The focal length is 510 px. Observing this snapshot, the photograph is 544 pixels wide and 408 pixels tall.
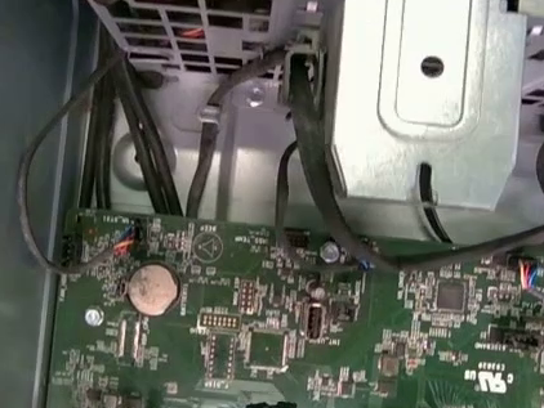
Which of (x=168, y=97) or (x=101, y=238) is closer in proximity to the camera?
(x=101, y=238)

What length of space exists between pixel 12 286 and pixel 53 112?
6.8cm

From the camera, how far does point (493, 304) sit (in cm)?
21.8

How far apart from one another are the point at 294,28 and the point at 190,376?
14.1 centimetres

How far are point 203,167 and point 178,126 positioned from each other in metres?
0.023

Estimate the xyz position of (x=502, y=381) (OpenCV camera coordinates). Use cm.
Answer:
(9.6, 7.5, 21.7)

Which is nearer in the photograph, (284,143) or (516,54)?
(516,54)

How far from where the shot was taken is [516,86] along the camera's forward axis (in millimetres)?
137

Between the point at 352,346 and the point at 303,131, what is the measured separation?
10.9cm

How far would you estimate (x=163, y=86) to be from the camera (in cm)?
23.1

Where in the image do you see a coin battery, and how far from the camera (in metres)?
(152, 285), 0.203 metres

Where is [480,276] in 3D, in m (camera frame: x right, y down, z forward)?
(0.087, 0.030, 0.219)

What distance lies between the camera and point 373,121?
0.134 meters

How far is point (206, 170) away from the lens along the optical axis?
227 millimetres

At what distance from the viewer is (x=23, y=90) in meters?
0.165

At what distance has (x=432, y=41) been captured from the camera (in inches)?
5.35

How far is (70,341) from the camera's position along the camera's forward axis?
20.6cm

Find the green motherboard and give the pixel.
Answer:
(396, 321)

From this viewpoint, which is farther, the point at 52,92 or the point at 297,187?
the point at 297,187
